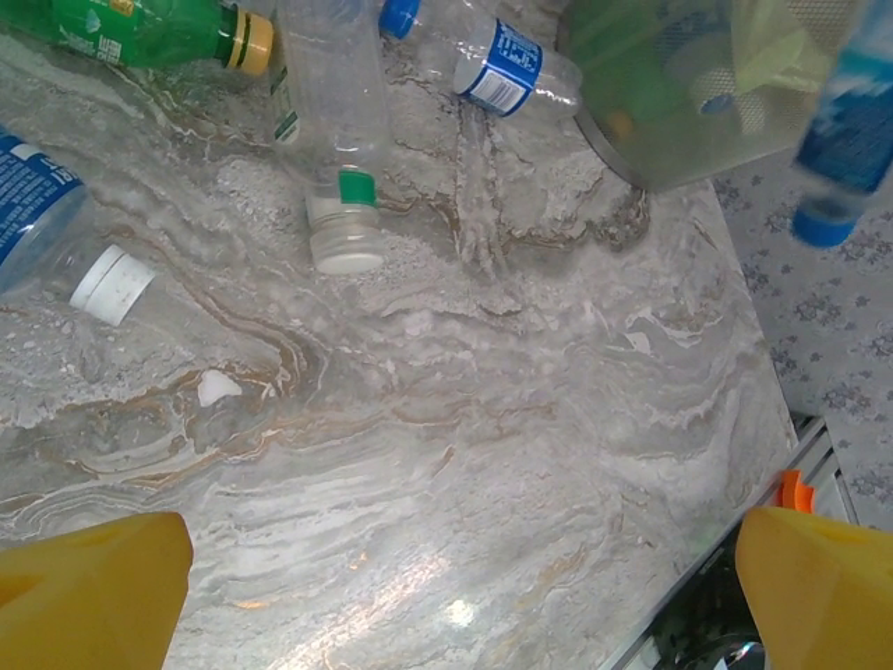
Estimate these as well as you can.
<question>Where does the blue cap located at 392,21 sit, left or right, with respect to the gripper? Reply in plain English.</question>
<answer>left</answer>
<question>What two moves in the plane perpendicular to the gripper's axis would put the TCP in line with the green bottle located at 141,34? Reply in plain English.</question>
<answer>It's 15.0 centimeters to the left and 9.0 centimeters up in the gripper's frame.</answer>
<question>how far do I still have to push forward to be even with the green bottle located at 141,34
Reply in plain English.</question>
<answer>Approximately 22.0 centimeters.</answer>
